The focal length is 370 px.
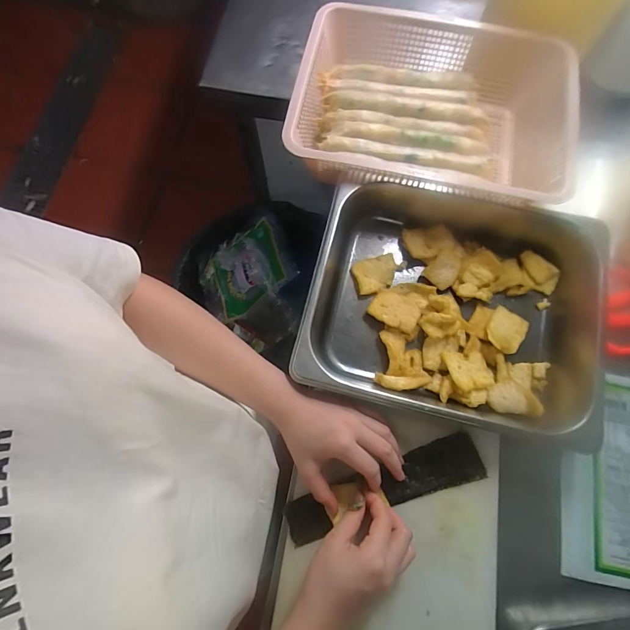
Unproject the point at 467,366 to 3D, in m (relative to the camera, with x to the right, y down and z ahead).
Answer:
(0.178, 0.060, 0.429)

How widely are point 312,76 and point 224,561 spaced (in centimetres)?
53.5

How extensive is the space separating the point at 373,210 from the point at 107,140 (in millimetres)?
1531

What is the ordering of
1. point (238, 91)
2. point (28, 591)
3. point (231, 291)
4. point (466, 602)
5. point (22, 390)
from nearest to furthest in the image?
point (28, 591) → point (22, 390) → point (466, 602) → point (238, 91) → point (231, 291)

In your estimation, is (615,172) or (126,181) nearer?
(615,172)

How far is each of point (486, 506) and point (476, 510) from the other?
0.012 metres

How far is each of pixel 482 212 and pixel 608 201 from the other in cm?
16.3

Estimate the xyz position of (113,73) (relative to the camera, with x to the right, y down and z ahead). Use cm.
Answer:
(-82.2, -98.3, 150.0)

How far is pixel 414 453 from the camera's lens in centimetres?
40.5

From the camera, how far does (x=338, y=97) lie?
49.0 centimetres

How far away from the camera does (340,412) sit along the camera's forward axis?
38.0cm

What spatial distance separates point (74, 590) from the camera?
15.2 centimetres

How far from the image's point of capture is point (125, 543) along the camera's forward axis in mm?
179

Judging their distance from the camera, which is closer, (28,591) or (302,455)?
(28,591)

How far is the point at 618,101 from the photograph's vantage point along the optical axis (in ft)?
1.940

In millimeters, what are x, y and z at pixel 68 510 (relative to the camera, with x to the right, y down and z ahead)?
(-112, 88, 167)

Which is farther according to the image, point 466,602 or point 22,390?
point 466,602

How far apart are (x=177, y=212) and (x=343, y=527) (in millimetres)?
1548

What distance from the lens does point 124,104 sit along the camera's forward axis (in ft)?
5.027

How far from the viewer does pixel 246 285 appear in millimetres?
894

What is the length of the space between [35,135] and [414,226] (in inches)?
68.50

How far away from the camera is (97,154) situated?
5.019ft

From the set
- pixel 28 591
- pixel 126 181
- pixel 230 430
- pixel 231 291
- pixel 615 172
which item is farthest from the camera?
pixel 126 181
